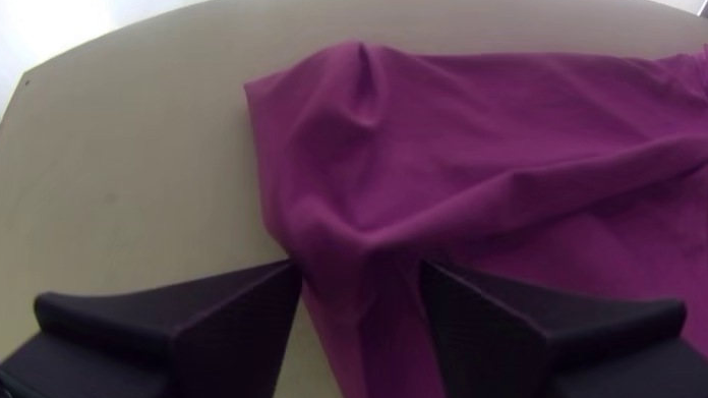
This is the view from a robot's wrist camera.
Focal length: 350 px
**Could you check if the shirt located at (545,110) is closer to the camera than 50 cm?
1. Yes 2. No**
1

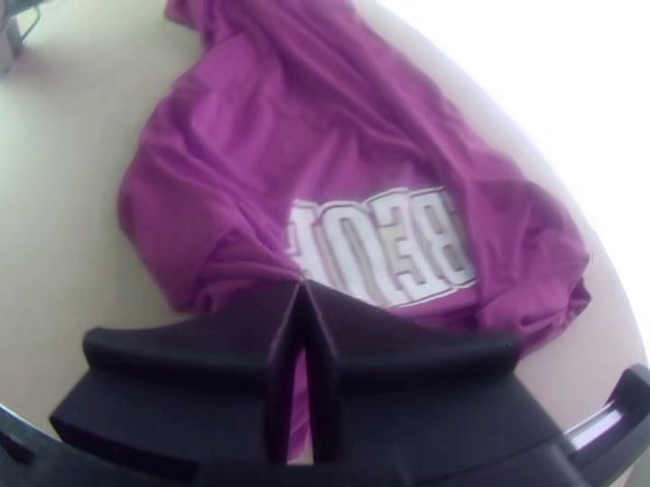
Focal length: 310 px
**Could you check if pixel (281,162) is closer to the camera than 11 cm?
1. Yes 2. No**
2

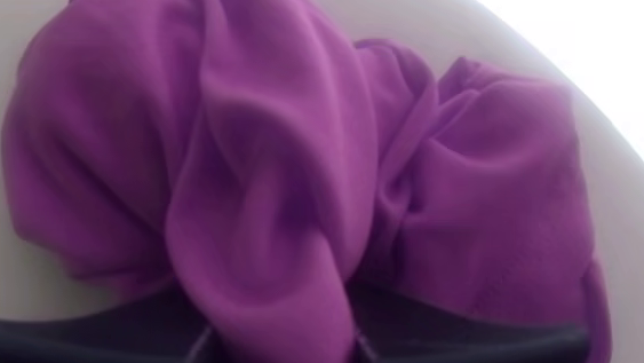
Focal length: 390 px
**Could you check if pixel (118,151) is closer to the camera than 16 cm?
1. No 2. Yes**
2

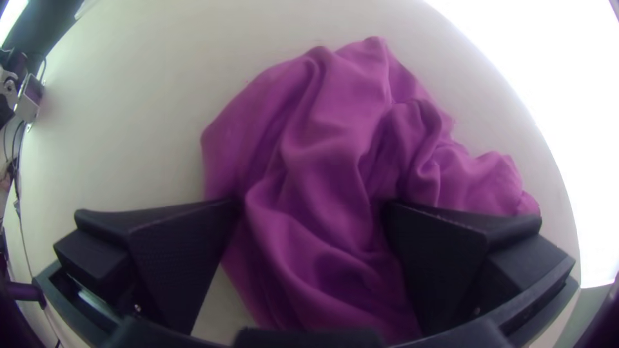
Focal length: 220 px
**Could you check if the t-shirt located at (322,154) is closer to the camera than 10 cm?
1. Yes 2. No**
1

